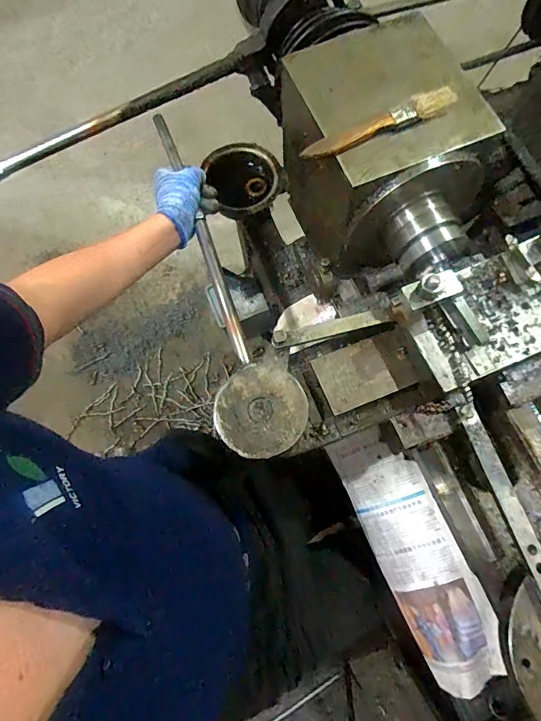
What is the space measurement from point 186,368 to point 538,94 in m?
1.123

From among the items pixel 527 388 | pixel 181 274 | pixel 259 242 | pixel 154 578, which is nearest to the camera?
pixel 527 388

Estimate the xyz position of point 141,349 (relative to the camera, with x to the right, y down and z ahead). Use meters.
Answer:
(-0.440, -0.039, 1.417)

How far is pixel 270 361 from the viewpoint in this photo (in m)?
0.462

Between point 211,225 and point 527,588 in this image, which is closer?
point 527,588

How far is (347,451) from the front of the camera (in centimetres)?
57.9

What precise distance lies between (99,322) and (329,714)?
1392 mm

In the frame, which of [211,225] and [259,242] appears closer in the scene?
[259,242]

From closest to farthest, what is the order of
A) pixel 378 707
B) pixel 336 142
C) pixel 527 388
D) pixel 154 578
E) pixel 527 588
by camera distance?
pixel 336 142
pixel 527 588
pixel 527 388
pixel 154 578
pixel 378 707

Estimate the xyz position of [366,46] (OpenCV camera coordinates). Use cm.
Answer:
(9.4, -30.9, 40.9)

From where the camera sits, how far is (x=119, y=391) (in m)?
1.365

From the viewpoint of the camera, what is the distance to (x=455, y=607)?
497 millimetres

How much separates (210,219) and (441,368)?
115.1cm

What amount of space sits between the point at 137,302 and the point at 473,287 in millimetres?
1303

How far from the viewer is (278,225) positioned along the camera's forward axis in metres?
0.697

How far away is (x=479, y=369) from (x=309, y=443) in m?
0.191

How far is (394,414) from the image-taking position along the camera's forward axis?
461 millimetres

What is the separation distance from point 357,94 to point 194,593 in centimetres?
62.4

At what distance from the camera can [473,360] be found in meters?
0.418

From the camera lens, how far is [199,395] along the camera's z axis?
1.368 m

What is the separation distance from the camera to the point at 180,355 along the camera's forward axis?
1.402 meters

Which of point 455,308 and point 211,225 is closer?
point 455,308

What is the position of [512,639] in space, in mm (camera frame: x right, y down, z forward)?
(232, 267, 397)
